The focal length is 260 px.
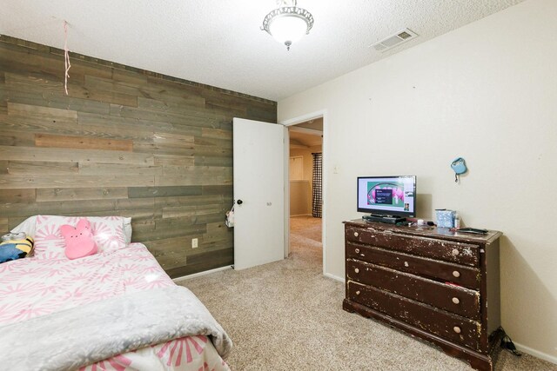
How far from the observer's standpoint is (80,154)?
101 inches

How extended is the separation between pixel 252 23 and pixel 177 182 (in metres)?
1.96

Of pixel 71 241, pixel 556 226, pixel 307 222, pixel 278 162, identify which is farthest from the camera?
pixel 307 222

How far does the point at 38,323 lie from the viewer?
3.36ft

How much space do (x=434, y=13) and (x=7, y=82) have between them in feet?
11.8

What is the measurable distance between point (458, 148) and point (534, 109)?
0.51 metres

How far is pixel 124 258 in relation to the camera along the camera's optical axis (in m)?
2.01

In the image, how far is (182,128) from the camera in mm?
3182

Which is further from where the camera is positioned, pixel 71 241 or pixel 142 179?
pixel 142 179

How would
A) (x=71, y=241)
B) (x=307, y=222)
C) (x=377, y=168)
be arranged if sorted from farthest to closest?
(x=307, y=222), (x=377, y=168), (x=71, y=241)

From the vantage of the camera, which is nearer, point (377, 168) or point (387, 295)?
point (387, 295)

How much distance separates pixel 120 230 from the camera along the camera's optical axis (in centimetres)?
246

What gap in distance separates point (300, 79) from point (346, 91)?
0.58m

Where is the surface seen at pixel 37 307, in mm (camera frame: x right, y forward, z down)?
(-1137, 1220, 576)

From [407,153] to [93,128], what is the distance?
3.15 metres

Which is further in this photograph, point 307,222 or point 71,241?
point 307,222

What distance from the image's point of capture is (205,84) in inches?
132

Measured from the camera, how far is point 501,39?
1.93 meters

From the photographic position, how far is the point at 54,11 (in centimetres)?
191

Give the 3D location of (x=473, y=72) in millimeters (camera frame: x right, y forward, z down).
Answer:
(1560, 2070, -907)

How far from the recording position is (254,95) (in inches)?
149

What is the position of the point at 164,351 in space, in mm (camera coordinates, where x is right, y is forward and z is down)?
(-452, 1021, 657)

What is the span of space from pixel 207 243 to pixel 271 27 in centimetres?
265
